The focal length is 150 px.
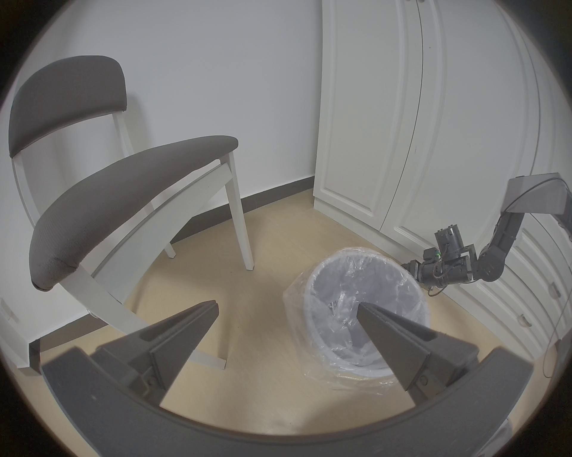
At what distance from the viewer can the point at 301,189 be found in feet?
3.436

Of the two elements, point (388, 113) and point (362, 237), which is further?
point (362, 237)

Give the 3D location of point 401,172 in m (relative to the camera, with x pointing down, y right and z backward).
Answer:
(-0.195, 0.397, -0.434)

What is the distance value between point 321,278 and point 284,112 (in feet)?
2.634

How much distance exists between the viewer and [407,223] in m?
0.483

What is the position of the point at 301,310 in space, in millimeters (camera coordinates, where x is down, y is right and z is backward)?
(126, 24, -221)

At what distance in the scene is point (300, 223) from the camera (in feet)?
2.572

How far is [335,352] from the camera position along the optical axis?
0.166 m

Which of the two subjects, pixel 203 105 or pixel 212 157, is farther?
pixel 203 105

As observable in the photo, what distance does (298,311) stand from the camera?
8.94 inches

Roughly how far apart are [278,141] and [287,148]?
7.4cm

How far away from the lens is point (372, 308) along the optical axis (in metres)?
0.077

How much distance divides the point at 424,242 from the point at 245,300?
0.670 m

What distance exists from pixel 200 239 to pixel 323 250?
1.857 feet

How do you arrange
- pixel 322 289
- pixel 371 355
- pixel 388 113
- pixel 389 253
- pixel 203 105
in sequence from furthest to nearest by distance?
1. pixel 389 253
2. pixel 203 105
3. pixel 388 113
4. pixel 322 289
5. pixel 371 355

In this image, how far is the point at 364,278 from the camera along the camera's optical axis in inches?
12.21

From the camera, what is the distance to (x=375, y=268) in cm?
29.4

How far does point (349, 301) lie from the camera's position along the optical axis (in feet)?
1.113

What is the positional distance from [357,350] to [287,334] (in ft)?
0.892

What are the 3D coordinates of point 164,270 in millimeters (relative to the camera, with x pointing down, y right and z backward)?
(170, -502, -526)

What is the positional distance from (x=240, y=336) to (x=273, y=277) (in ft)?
0.743

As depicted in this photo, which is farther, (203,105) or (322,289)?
(203,105)

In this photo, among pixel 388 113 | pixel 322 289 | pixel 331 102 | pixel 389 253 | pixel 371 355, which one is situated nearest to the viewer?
pixel 371 355
